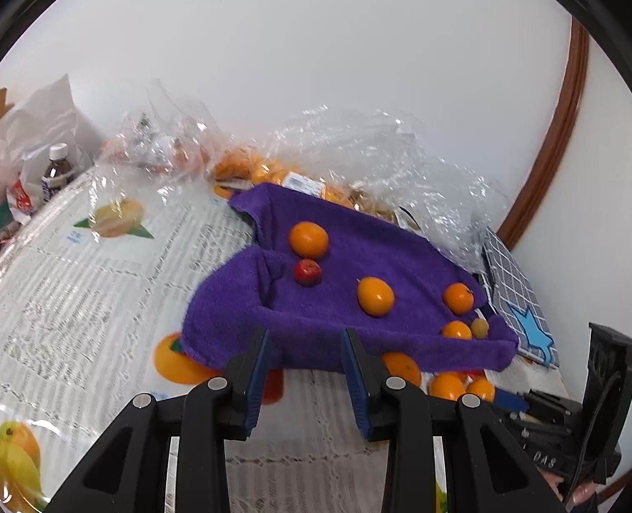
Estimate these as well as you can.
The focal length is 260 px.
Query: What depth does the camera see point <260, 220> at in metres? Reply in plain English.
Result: 0.224 meters.
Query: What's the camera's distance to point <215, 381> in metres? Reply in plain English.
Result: It's 0.072 meters away.
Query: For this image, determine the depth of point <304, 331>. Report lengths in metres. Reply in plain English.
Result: About 0.149 meters.
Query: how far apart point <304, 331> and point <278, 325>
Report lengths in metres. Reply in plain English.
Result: 0.017 meters or so.
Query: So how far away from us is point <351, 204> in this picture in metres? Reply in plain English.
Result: Roughly 0.405 meters from the viewpoint.
